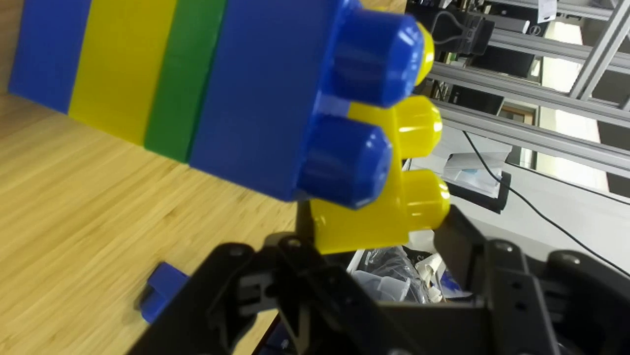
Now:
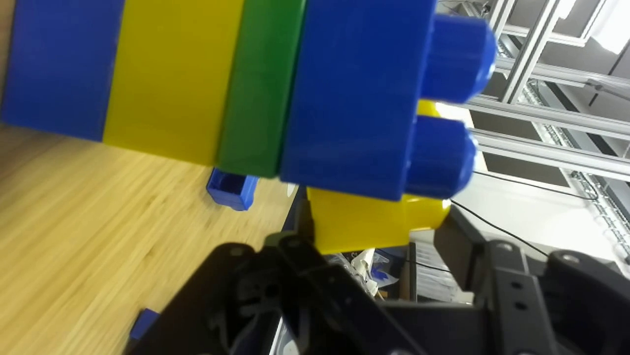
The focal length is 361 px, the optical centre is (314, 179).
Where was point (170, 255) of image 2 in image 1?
[195, 219]
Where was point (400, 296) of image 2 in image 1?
hidden
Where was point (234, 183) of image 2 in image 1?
hidden
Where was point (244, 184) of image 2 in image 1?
hidden
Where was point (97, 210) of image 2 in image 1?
[114, 166]
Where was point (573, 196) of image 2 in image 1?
out of view
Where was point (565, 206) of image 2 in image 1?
out of view
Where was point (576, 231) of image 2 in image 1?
out of view
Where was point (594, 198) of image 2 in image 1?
out of view
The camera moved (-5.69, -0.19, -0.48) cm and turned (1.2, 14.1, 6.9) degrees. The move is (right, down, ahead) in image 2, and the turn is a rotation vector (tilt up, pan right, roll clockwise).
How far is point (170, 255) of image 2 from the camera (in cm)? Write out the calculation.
In image 1: (195, 219)
Lens distortion: small
With the camera's turn undone = (195, 219) rotated by (-1.2, -14.1, -6.9) degrees = (92, 254)
Disparity in x = 92 - 170 = -78 px
Pixels from centre = 92 - 314 = -222 px
Depth = (focal length · move right - pixels from centre · move ahead) / disparity = (361 · (-5.69) - (-222) · (-0.48)) / (-78) = (-2054.09 - 106.56) / (-78) = -2160.65 / (-78) = 27.7 cm
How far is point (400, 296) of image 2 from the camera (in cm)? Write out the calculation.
In image 1: hidden, so can't triangulate
Depth by eye ≈ 175.7 cm
